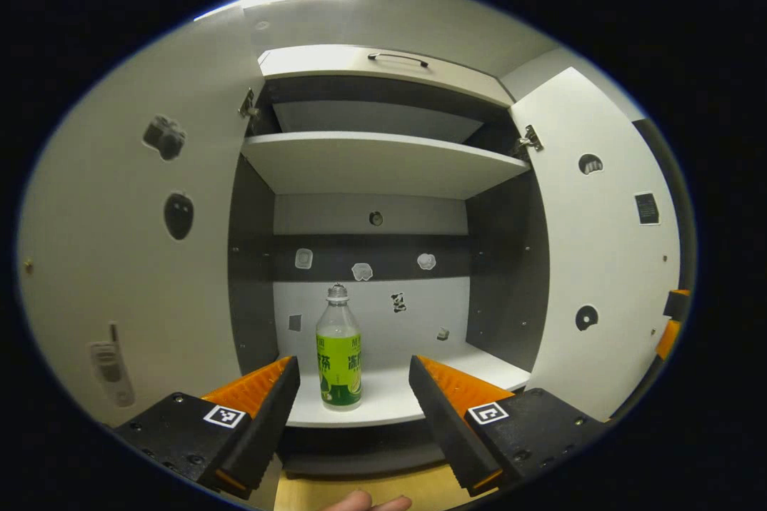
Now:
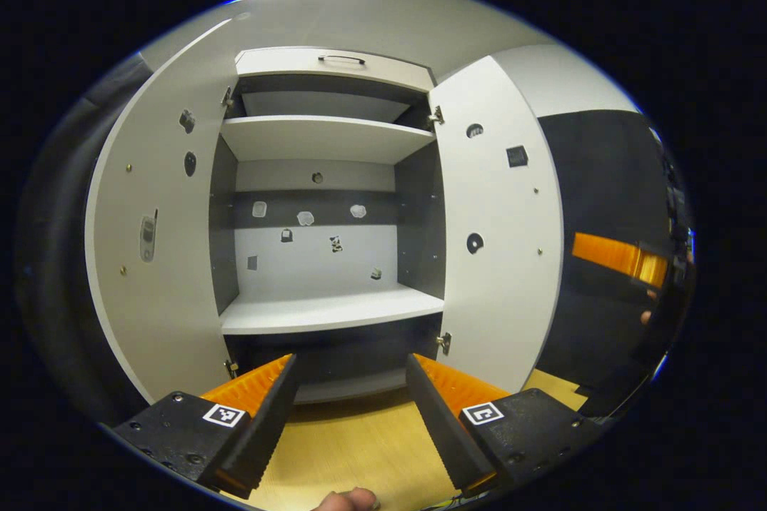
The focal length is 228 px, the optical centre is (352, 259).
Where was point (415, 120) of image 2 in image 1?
[493, 142]
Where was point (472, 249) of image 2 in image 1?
[582, 325]
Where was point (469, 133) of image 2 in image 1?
[583, 168]
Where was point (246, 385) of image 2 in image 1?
on the gripper
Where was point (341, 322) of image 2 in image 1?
[409, 418]
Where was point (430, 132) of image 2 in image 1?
[522, 160]
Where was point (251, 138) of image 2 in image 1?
[289, 163]
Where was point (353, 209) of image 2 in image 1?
[421, 259]
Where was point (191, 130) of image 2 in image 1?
[176, 155]
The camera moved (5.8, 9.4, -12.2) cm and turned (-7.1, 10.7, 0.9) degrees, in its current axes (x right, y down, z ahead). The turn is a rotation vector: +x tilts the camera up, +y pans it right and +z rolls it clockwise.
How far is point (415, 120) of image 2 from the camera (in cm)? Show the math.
Same point in image 1: (493, 142)
Lens distortion: too large to triangulate
Depth ≈ 48.2 cm
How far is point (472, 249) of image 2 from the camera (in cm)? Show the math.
Same point in image 1: (582, 325)
Lens distortion: too large to triangulate
Depth ≈ 36.7 cm
